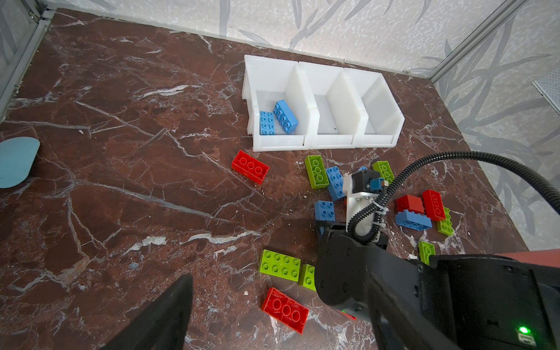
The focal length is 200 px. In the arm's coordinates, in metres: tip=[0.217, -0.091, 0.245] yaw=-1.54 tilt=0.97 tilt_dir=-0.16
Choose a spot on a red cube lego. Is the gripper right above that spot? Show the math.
Red cube lego: pixel (281, 306)
Going straight down, the gripper lands at: (233, 285)
Offset right in the picture: about 0.068 m
Offset up in the picture: about -0.026 m
Picture right, in the arm's axes = (cos(yaw), sin(yaw)) = (cos(-1.54), sin(-1.54)) = (0.031, -1.000)
Picture up, in the arm's axes = (-sin(yaw), cos(yaw)) = (1.000, 0.031)
Move = offset right * picture right + offset up * picture up = 0.068 * (0.031, -1.000) + (-0.026) * (1.000, 0.031) = (-0.024, -0.069) m
Target = tip + move = (0.217, -0.091) + (-0.024, -0.069) = (0.193, -0.160) m
Length of the move = sqrt((-0.024)^2 + (-0.069)^2) = 0.073 m
Lined up (within 0.02 m)? 0.073 >= 0.02, so no
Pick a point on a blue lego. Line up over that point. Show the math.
Blue lego: pixel (407, 219)
Going straight down, the gripper lands at: (233, 285)
Offset right in the picture: about 0.341 m
Offset up in the picture: about 0.111 m
Picture right, in the arm's axes = (cos(yaw), sin(yaw)) = (cos(-1.54), sin(-1.54)) = (0.031, -1.000)
Picture up, in the arm's axes = (-sin(yaw), cos(yaw)) = (1.000, 0.031)
Move = offset right * picture right + offset up * picture up = 0.341 * (0.031, -1.000) + 0.111 * (1.000, 0.031) = (0.122, -0.338) m
Target = tip + move = (0.217, -0.091) + (0.122, -0.338) = (0.339, -0.429) m
Length of the move = sqrt(0.122^2 + (-0.338)^2) = 0.359 m
Lined up before moving (within 0.02 m)? 0.359 >= 0.02, so no
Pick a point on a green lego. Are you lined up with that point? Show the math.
Green lego: pixel (278, 265)
Going straight down, the gripper lands at: (233, 285)
Offset right in the picture: about 0.066 m
Offset up in the picture: about 0.026 m
Picture right, in the arm's axes = (cos(yaw), sin(yaw)) = (cos(-1.54), sin(-1.54)) = (0.031, -1.000)
Picture up, in the arm's axes = (-sin(yaw), cos(yaw)) = (1.000, 0.031)
Move = offset right * picture right + offset up * picture up = 0.066 * (0.031, -1.000) + 0.026 * (1.000, 0.031) = (0.028, -0.065) m
Target = tip + move = (0.217, -0.091) + (0.028, -0.065) = (0.245, -0.156) m
Length of the move = sqrt(0.028^2 + (-0.065)^2) = 0.071 m
Lined up (within 0.02 m)? 0.071 >= 0.02, so no
